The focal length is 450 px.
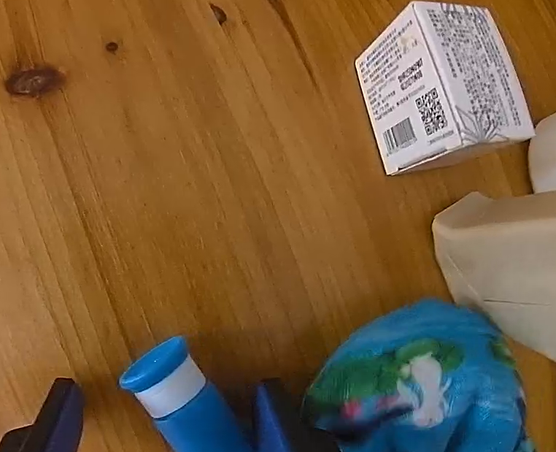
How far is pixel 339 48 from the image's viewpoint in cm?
15.8

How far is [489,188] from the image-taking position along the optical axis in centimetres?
16.9

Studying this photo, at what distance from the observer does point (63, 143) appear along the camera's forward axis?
5.05 inches

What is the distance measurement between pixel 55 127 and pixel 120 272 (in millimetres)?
52

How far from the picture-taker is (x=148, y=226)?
0.435ft

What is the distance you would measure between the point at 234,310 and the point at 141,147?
5.9 cm

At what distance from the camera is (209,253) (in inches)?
5.38

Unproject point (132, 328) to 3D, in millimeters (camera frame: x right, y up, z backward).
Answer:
(-43, -31, -128)

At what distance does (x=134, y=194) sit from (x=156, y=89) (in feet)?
0.119

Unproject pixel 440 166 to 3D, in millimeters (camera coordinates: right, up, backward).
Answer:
(62, 23, -161)

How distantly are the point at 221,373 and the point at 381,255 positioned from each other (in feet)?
0.218

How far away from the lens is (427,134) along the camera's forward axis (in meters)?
0.124

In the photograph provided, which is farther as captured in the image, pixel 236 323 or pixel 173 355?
pixel 236 323

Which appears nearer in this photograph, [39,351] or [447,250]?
[39,351]

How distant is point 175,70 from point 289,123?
0.041 metres

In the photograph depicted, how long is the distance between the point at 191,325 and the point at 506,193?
13.7 cm

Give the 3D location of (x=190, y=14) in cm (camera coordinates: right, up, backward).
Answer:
(-2.7, 7.5, -14.5)

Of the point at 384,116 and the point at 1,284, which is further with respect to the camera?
the point at 384,116

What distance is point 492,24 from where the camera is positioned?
121 millimetres

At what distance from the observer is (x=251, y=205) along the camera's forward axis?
142mm

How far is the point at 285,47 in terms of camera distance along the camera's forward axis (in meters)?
0.152
